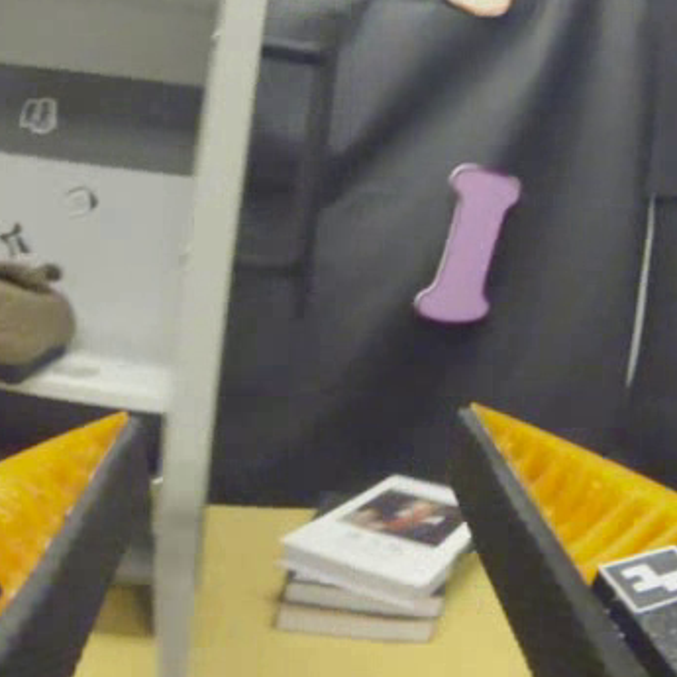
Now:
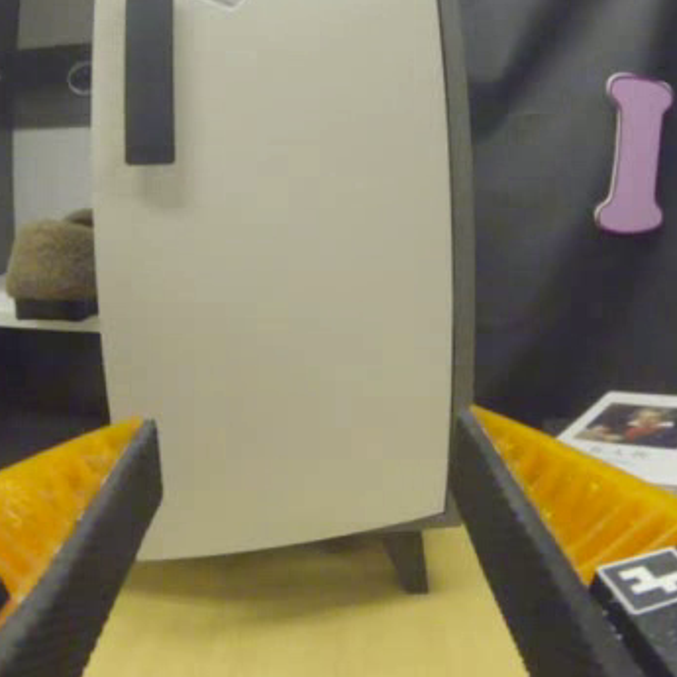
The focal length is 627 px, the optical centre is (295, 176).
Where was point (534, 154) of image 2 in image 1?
[368, 231]
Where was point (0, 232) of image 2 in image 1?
out of view
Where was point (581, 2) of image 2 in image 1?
[448, 86]
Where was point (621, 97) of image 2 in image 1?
[463, 187]
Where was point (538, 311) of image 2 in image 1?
[337, 385]
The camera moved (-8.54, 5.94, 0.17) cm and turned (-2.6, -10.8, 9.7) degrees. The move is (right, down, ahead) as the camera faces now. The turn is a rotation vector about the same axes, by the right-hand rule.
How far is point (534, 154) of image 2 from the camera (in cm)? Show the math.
In image 1: (368, 231)
Lens distortion: too large to triangulate
Depth ≈ 94.5 cm
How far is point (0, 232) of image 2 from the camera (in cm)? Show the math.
In image 1: out of view, so can't triangulate
Depth ≈ 72.8 cm
